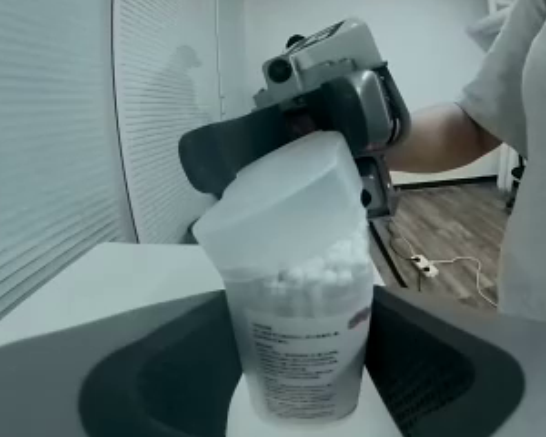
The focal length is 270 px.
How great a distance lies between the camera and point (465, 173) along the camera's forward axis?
3081mm

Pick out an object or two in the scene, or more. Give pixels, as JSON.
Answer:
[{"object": "label", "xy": [304, 334]}, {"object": "frosted lid", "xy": [286, 208]}]

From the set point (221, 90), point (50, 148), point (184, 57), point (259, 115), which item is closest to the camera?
point (259, 115)

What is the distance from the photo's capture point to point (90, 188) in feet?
1.94

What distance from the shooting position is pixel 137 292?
0.45m

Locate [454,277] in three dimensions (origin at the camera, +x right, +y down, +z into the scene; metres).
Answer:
(1.177, 0.442, 1.627)

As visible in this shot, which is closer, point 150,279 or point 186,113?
point 150,279

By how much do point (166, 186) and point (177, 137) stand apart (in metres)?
0.21

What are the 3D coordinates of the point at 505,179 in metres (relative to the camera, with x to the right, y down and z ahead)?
(2.946, -0.367, 2.790)

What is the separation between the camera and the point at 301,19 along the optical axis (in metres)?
2.32

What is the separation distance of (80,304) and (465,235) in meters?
2.54

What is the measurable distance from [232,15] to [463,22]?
2.68 metres

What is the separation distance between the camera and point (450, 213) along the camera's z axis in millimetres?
2460

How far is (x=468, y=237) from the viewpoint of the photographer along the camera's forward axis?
202.8 centimetres

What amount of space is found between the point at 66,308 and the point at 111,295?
0.08m

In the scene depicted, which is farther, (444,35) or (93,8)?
(444,35)

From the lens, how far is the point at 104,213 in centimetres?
65.2

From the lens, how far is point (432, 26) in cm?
225.7
